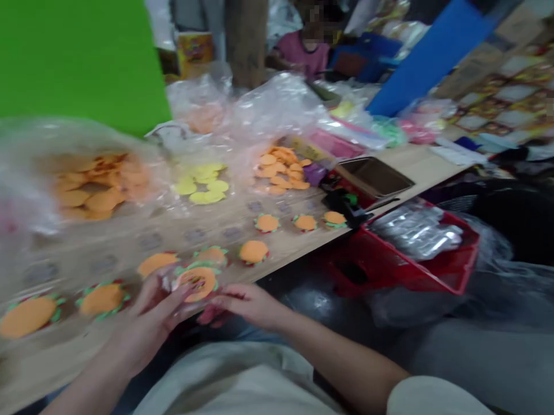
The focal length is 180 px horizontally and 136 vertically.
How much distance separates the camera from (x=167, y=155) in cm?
47.0

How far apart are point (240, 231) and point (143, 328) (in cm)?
27.5

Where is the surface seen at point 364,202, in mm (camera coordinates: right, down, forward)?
(268, -21, 566)

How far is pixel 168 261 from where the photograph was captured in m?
0.351

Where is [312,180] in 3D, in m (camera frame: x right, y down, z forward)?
(0.125, -0.129, 0.648)

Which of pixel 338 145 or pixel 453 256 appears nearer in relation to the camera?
pixel 338 145

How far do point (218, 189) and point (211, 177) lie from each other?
68 millimetres

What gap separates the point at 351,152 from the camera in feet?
2.160

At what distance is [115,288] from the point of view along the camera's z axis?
301 millimetres

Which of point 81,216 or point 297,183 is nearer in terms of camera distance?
point 81,216

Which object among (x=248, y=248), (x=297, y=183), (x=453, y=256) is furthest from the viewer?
(x=453, y=256)

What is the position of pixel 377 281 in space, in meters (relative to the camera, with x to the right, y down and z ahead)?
(0.439, 0.434, 0.817)

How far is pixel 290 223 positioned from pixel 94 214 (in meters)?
0.460

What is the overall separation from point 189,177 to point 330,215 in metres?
0.429

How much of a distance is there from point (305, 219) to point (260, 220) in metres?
0.123

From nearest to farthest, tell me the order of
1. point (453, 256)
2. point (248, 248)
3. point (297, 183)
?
point (248, 248)
point (297, 183)
point (453, 256)

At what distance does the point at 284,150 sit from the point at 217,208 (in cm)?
38.1

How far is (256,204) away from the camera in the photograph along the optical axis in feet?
1.743

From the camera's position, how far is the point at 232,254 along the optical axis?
0.394 m

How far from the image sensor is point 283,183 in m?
0.615

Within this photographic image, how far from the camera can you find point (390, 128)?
1.116 metres

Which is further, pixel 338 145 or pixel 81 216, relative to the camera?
pixel 338 145

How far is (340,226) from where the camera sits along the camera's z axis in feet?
1.675
